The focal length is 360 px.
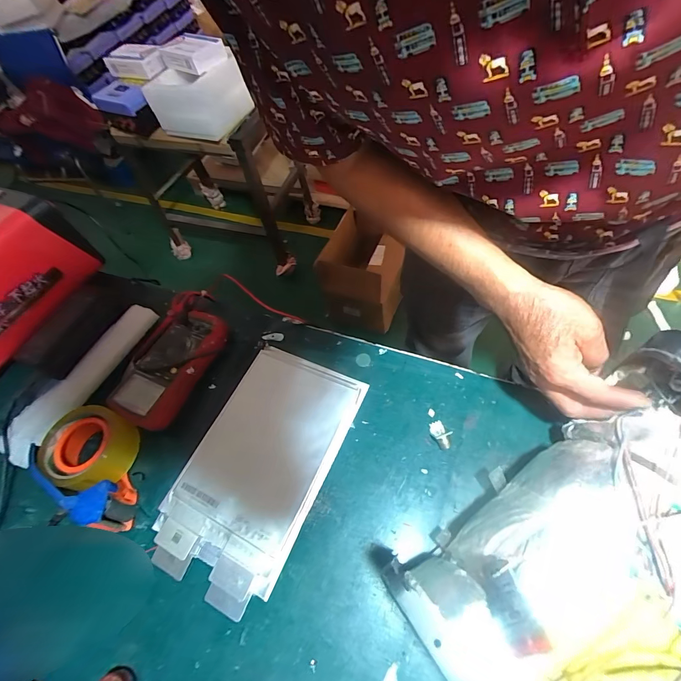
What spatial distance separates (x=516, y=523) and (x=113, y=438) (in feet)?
1.411

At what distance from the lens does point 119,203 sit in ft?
7.538

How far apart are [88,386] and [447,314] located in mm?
580

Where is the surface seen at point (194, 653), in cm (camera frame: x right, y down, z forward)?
(-14.3, 30.4, 34.8)

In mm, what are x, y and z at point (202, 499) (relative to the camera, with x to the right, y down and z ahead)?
(-156, 180, 404)

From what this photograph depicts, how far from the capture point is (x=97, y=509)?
1.209 feet

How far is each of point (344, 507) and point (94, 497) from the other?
0.263 metres

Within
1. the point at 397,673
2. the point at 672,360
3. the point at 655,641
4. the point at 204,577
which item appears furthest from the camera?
the point at 204,577

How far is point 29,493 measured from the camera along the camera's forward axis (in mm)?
448

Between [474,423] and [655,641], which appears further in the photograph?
[474,423]

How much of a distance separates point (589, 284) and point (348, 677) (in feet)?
1.923

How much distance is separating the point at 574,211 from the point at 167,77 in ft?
4.764

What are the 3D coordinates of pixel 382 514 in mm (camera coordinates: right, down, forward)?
(47, 192, 396)

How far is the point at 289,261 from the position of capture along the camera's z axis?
158.7 cm

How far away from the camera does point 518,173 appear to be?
0.885 feet

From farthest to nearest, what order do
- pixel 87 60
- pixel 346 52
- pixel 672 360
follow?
pixel 87 60
pixel 672 360
pixel 346 52

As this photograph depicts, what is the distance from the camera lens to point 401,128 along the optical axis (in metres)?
0.241

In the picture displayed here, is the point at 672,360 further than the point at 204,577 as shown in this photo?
No

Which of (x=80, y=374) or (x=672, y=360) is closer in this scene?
(x=672, y=360)

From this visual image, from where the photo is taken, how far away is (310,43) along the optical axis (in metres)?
0.206

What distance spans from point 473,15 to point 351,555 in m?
0.437

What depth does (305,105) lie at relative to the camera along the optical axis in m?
0.288

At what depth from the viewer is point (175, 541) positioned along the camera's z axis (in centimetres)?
38.5
